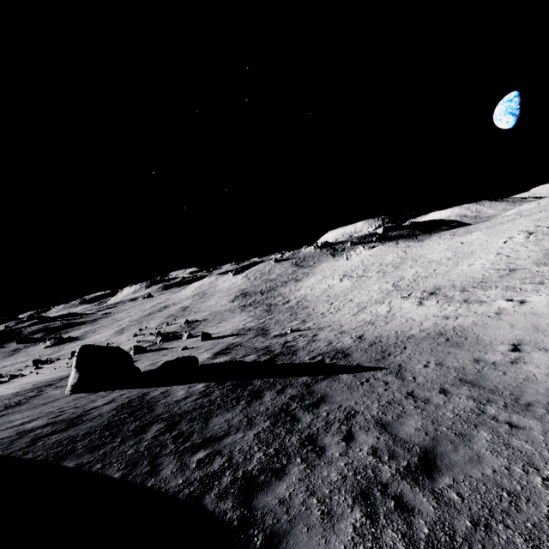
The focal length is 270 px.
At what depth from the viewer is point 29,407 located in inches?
527

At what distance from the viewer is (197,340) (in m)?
34.7

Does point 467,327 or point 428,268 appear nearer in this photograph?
point 467,327

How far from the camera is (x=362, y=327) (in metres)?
21.4

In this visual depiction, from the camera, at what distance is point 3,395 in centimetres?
1845

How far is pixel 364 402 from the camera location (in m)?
9.31

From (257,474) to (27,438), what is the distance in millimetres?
8610

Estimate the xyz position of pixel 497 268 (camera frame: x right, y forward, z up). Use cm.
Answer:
(2262, 2789, 57)

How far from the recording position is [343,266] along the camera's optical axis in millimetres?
71062

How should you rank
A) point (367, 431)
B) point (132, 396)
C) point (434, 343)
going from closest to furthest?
point (367, 431)
point (132, 396)
point (434, 343)

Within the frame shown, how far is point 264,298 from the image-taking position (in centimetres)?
6681

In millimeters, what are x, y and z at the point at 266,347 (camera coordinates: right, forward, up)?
(-603, 20328, -5431)

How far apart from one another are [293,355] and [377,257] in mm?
51734

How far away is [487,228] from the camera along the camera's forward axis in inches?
1820

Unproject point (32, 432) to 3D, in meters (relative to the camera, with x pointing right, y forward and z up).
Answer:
(-8.68, 9.83, -5.67)

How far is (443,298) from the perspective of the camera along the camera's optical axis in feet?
79.4

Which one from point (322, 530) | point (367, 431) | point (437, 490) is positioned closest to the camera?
point (322, 530)

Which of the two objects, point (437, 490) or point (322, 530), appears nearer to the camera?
point (322, 530)

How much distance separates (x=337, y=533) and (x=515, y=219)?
5547cm

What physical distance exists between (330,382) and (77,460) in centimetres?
878

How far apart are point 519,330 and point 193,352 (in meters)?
22.3

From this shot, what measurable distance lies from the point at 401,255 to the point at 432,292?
96.4 feet
